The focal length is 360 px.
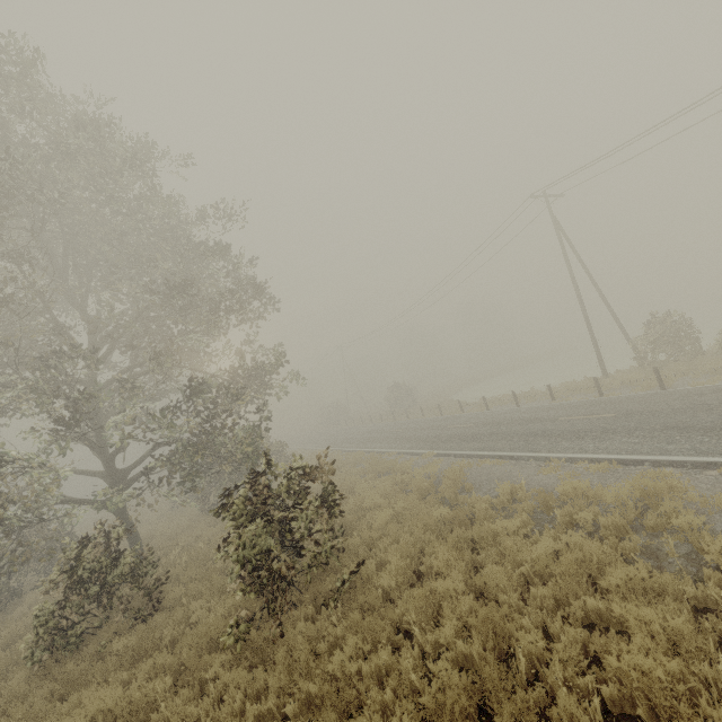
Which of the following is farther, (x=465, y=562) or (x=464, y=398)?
(x=464, y=398)

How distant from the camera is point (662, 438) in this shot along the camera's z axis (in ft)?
31.3

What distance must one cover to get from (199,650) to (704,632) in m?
7.93

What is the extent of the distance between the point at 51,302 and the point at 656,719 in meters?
15.4

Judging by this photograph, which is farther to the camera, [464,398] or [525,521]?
[464,398]

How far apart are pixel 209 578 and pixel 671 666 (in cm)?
1010

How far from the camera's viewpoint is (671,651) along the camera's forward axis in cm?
400

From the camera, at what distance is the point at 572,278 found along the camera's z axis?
22.1m

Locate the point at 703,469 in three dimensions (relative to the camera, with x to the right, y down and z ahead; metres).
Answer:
(7.28, 2.31, 7.68)

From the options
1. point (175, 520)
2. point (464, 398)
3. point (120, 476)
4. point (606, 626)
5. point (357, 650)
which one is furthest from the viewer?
point (464, 398)

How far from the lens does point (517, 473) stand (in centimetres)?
1106

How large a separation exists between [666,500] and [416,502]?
20.2ft

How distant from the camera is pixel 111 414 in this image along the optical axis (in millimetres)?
15203

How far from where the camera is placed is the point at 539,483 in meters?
9.77

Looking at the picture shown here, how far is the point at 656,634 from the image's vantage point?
13.7 ft

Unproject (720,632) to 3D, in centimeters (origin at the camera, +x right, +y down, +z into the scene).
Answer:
(417, 315, 419)

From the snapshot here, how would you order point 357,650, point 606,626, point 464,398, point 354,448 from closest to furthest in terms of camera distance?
1. point 606,626
2. point 357,650
3. point 354,448
4. point 464,398

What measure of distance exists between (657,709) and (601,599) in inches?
55.4

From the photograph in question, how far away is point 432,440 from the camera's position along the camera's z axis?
19016 mm

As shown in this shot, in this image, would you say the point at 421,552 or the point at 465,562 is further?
the point at 421,552

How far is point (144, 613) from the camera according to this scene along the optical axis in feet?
29.2

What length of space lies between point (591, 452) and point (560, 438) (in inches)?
82.4

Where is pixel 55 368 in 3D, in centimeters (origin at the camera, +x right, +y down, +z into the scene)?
(-950, 23, 1124)
